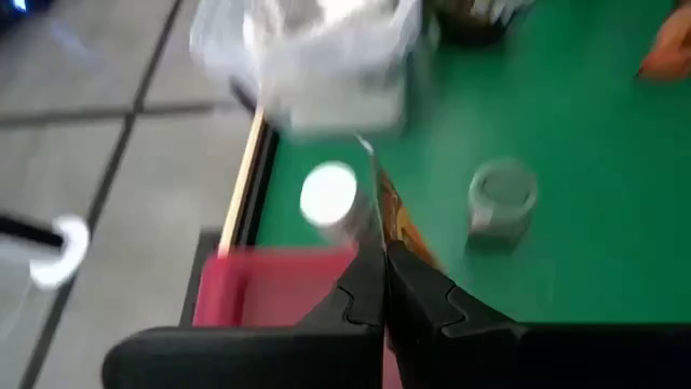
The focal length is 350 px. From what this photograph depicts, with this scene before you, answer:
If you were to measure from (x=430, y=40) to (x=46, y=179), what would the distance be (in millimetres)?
2063

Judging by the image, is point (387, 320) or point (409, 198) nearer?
point (387, 320)

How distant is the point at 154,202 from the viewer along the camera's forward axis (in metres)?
1.513

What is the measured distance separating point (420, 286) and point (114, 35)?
2.648 metres

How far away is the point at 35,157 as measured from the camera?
1812 mm

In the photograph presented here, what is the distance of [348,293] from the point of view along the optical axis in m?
0.070

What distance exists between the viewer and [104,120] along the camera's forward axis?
179.8cm

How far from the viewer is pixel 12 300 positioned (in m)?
1.496

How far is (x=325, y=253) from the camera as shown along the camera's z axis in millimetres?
326

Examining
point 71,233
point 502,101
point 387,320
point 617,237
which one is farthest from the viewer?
point 71,233

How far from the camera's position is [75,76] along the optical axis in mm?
2009

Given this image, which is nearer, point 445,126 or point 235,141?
point 445,126

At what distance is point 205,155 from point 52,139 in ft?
3.236

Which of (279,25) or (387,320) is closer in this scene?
(387,320)

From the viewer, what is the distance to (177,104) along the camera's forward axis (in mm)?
1713

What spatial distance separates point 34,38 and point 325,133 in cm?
293.3

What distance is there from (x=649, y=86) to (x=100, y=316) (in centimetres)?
173.2

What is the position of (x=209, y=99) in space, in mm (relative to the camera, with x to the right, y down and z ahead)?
(-669, -471, 1676)

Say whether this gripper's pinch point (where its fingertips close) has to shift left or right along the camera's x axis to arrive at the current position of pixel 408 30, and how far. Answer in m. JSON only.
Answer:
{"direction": "right", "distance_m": 0.035}

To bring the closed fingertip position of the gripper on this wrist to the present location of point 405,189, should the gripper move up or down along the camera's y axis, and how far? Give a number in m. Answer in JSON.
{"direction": "up", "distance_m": 0.028}

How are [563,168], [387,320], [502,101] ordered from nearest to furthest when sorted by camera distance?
[387,320] < [563,168] < [502,101]

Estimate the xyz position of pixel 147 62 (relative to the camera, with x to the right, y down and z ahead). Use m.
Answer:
(-1.107, -0.745, 1.903)

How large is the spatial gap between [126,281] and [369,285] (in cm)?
162.8

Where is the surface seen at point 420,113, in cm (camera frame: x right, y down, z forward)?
(8.3, -9.7, 40.6)

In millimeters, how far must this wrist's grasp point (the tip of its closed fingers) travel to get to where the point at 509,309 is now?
249

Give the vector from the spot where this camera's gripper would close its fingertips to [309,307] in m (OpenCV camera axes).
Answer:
(-0.049, 0.089, 0.237)

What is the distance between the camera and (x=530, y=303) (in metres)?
0.304
